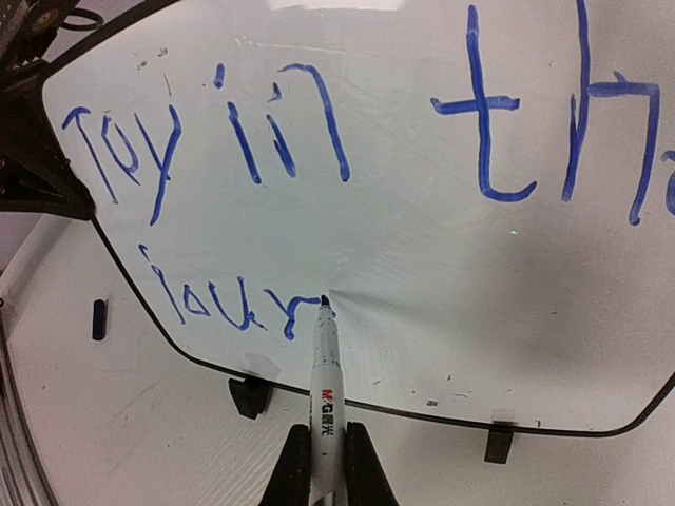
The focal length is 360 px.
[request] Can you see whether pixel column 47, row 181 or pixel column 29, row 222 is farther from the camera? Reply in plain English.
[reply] Probably pixel column 29, row 222.
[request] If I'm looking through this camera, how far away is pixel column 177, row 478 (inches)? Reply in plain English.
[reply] Looks like 8.8 in.
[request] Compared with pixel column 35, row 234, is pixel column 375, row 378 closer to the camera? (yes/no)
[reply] yes
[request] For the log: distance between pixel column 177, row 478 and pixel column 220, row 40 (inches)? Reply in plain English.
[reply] Close to 11.0 in.
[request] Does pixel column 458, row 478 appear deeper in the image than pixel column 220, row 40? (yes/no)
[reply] yes
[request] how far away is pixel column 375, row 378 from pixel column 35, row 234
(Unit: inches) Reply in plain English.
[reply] Close to 24.2 in.
